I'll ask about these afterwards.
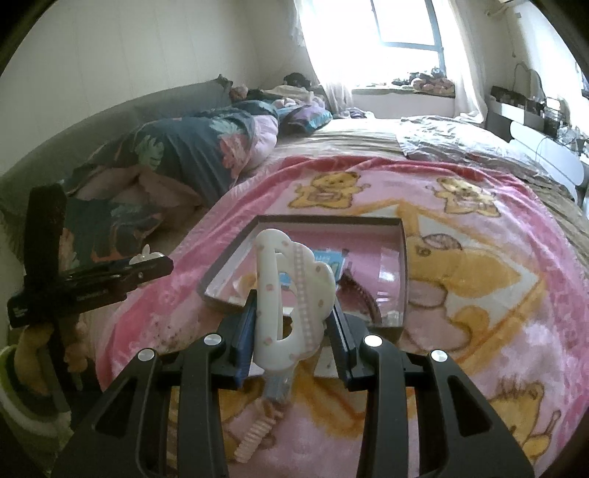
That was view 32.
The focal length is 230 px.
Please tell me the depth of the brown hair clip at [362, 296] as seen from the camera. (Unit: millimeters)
275 mm
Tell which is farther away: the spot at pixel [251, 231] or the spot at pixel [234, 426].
The spot at pixel [251, 231]
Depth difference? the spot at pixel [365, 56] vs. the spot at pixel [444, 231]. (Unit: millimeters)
1647 mm
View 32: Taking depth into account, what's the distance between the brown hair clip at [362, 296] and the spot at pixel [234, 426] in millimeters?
225 mm
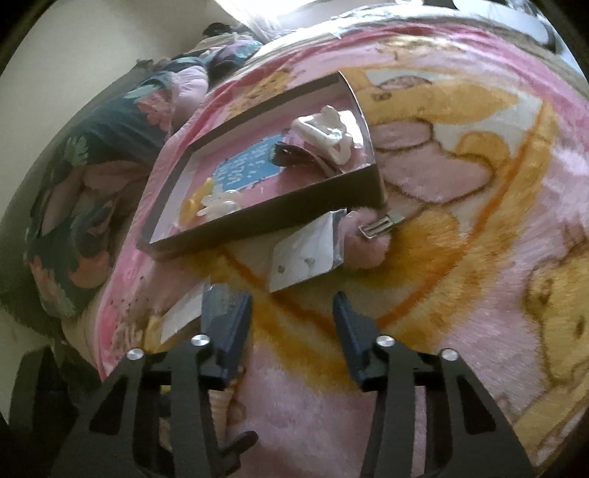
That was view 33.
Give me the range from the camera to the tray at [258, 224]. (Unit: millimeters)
186 mm
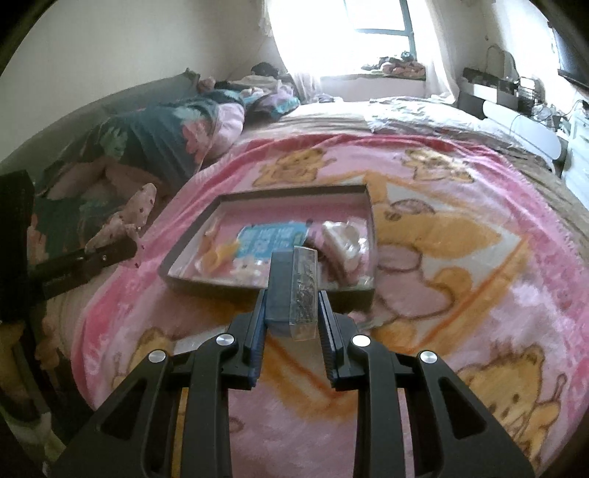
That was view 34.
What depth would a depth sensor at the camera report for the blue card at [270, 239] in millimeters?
357 mm
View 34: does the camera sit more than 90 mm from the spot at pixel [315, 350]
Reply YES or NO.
YES
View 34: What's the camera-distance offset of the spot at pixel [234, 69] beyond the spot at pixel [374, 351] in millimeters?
2109 mm
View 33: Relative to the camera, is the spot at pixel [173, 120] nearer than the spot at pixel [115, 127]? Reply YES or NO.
NO
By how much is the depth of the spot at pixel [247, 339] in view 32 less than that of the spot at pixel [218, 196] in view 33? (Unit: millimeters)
138 mm
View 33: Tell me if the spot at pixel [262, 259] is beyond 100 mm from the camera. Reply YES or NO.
YES
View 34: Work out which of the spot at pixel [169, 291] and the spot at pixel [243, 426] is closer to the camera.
The spot at pixel [243, 426]
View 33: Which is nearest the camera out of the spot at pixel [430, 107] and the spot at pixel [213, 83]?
The spot at pixel [430, 107]
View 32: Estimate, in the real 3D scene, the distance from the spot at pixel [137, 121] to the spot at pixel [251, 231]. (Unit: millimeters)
1276 mm
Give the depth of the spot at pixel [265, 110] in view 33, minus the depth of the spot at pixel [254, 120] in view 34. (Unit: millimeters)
-866 mm
